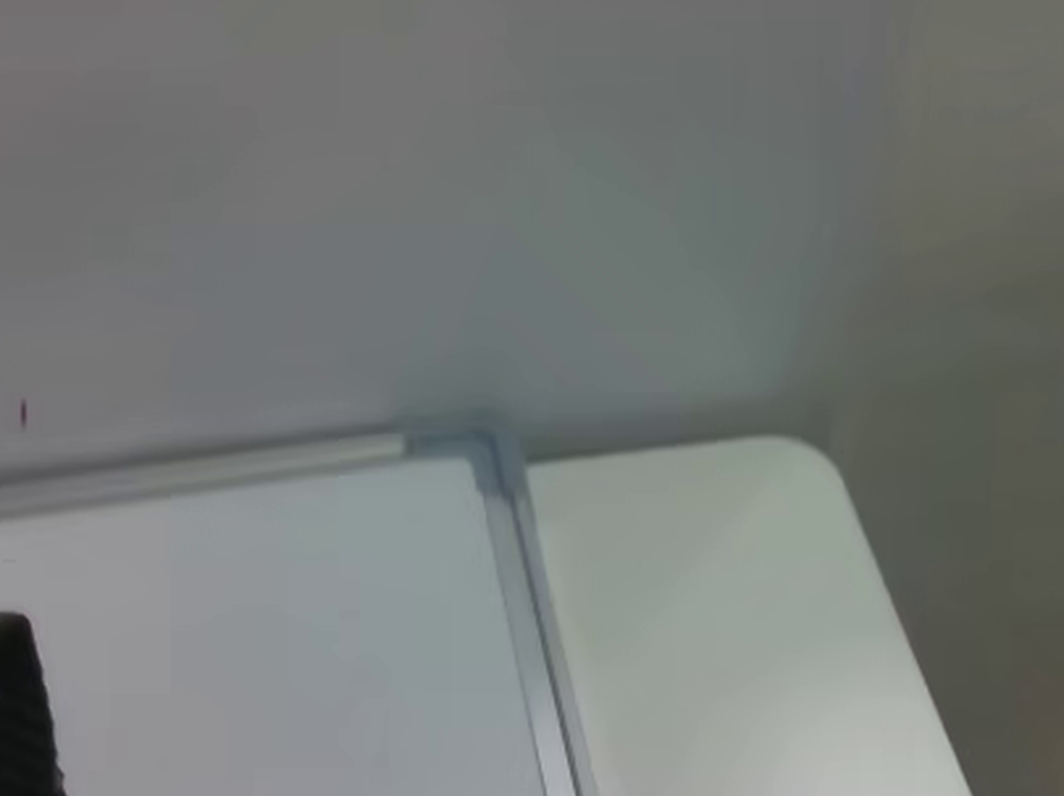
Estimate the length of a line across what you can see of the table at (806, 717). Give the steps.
Real size ≈ 13.1 cm
Opposite edges: (595, 768), (927, 689)
Size in the image = sqrt((927 - 595)^2 + (768 - 689)^2) = 341 px
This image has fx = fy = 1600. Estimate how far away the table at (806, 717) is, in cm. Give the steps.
Distance = focal length * real size / size in the image = 1600 * 13.1 / 341 = 61.5 cm
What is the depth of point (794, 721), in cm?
59.5
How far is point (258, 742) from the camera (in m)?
0.576
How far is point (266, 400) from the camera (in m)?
0.646
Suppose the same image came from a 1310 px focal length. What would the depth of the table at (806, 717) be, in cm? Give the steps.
Distance = focal length * real size / size in the image = 1310 * 13.1 / 341 = 50.3 cm
